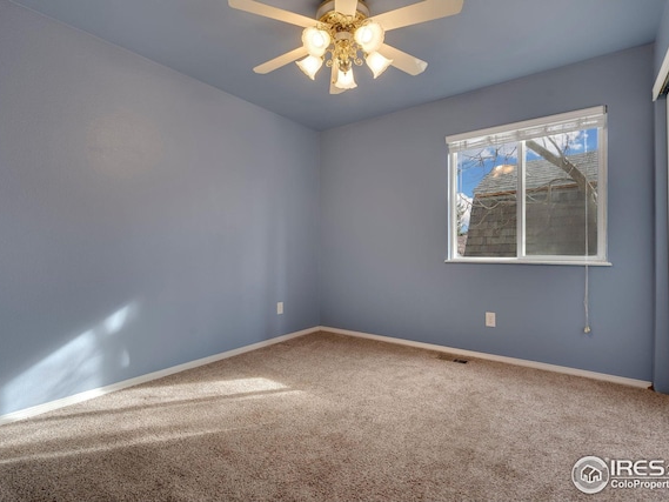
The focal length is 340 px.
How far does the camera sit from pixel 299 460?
1560 mm

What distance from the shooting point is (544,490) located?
134 cm

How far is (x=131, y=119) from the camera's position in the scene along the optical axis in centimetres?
246

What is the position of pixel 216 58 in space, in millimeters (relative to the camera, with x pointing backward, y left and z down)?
(-2516, 858, -1411)

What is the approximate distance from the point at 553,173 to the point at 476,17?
4.49 feet

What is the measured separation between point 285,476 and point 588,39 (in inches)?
123

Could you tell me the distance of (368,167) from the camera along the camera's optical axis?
3703 mm

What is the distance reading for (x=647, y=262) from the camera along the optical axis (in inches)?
90.2

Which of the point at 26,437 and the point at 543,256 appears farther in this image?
the point at 543,256

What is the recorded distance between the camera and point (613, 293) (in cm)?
241

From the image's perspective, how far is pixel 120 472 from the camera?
150 centimetres

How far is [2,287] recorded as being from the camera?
1923 mm

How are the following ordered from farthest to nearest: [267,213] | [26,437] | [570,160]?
[267,213] > [570,160] > [26,437]

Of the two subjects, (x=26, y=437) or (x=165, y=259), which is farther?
(x=165, y=259)

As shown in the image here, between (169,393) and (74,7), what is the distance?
242 centimetres

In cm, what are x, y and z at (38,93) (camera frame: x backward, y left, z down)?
(-205, 175, -93)

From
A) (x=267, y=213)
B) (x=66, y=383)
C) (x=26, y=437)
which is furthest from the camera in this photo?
(x=267, y=213)

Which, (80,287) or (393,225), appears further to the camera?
(393,225)

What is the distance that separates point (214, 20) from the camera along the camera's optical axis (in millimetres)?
2098

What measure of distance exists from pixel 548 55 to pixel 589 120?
1.84 feet

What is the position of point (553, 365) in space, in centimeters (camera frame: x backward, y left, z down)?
(-265, -171, 89)

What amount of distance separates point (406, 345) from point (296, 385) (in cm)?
137

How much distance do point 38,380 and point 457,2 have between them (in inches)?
117
